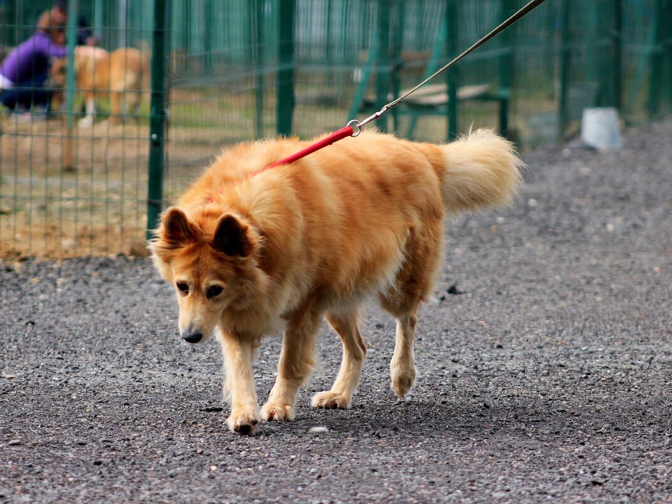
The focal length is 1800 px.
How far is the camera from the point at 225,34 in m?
16.1

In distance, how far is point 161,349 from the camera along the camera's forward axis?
10.8 metres

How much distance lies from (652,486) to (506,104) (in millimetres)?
19169

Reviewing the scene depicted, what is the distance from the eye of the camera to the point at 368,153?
9.40m

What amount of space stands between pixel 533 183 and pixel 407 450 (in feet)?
48.4

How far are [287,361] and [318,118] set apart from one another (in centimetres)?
1112

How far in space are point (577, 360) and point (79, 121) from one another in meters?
13.9

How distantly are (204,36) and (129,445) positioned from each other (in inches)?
334

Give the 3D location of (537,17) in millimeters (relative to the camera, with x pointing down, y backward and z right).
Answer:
(-3556, -27366, 3063)

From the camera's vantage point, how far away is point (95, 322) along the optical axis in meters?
11.8

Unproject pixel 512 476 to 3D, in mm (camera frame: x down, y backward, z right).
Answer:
(890, -7135, 701)

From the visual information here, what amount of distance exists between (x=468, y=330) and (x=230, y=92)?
5264 millimetres

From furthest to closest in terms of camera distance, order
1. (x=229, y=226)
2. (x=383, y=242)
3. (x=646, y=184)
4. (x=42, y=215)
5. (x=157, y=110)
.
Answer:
1. (x=646, y=184)
2. (x=42, y=215)
3. (x=157, y=110)
4. (x=383, y=242)
5. (x=229, y=226)

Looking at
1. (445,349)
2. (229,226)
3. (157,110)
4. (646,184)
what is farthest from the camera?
(646,184)

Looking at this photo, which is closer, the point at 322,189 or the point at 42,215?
the point at 322,189

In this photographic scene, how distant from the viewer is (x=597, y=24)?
30221 millimetres

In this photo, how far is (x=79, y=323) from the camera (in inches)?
462

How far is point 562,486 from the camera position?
694 cm

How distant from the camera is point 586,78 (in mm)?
30191

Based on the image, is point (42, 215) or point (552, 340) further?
point (42, 215)

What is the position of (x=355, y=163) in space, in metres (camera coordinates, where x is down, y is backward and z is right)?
(-0.45, -9.18, 0.10)

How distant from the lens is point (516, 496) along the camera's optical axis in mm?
6736

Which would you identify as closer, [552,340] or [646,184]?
[552,340]
